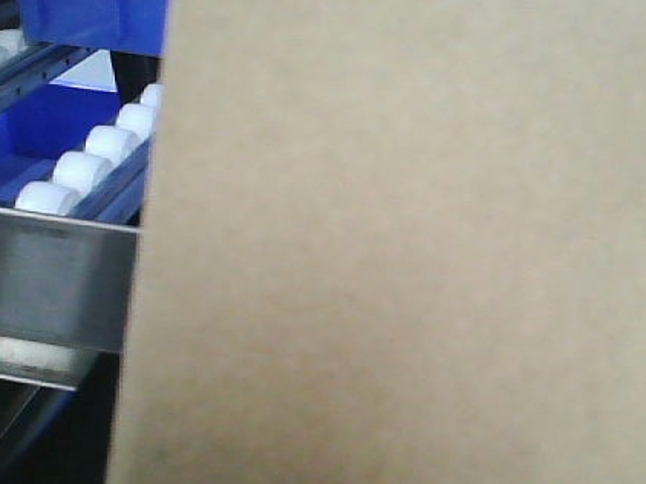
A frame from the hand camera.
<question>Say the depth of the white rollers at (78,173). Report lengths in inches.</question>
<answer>16.7in</answer>
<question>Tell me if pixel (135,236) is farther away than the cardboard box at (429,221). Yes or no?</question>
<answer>yes</answer>
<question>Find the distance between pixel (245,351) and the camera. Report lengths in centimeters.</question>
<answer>7.7cm</answer>
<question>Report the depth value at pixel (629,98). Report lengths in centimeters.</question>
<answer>7.4cm</answer>
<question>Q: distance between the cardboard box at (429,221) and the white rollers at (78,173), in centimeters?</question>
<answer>38.0cm</answer>
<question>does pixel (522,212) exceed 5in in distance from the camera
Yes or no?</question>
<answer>no</answer>
